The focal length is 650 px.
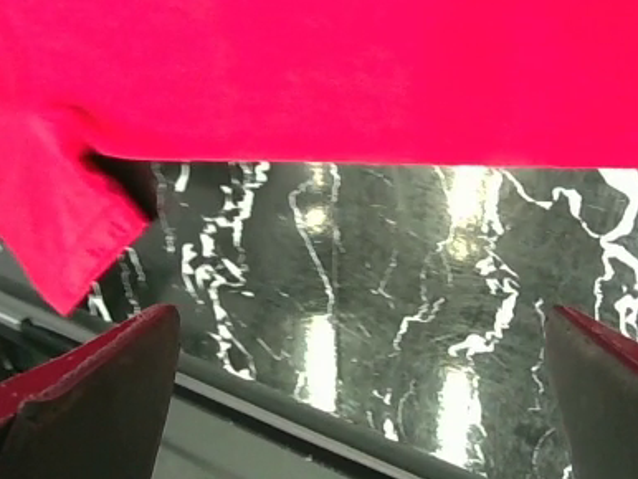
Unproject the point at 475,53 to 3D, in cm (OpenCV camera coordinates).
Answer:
(5.8, -6.9, 23.5)

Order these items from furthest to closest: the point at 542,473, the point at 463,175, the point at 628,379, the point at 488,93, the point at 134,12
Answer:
the point at 134,12 → the point at 542,473 → the point at 463,175 → the point at 488,93 → the point at 628,379

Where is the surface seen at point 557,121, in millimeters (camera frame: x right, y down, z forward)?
(87, -43, 228)

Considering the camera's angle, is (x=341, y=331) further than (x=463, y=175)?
Yes

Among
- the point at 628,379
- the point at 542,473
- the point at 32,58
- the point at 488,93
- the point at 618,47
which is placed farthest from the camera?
the point at 32,58

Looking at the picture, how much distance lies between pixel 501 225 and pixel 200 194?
0.17 metres

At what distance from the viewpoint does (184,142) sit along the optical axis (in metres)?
0.34

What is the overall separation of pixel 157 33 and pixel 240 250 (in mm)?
118

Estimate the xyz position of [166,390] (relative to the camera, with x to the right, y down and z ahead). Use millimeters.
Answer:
(-33, 33, 143)

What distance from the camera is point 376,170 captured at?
28.5 centimetres

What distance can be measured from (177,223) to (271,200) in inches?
3.00

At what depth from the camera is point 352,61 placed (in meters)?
0.27

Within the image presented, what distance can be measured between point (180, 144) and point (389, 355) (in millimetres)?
154

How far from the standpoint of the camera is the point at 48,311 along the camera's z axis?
516mm

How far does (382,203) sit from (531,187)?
0.07 meters

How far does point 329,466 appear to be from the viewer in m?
0.39

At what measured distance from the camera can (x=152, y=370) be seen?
0.436 feet

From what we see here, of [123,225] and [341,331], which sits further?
[123,225]

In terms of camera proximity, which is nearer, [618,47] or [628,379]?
[628,379]

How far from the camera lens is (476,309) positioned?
0.934ft

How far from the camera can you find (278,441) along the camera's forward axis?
414 mm

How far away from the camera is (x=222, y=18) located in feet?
0.97

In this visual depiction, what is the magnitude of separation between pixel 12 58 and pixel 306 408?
27.2 centimetres
